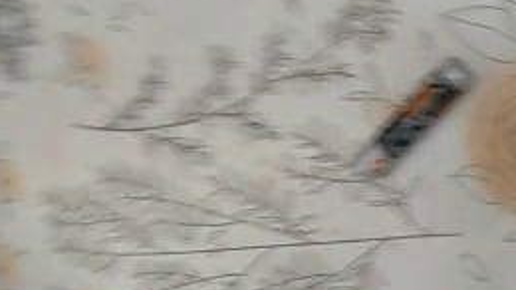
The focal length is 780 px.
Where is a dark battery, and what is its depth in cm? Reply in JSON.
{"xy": [451, 76], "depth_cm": 21.5}
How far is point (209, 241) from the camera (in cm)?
26.7
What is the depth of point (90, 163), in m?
0.273
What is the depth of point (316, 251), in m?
0.255
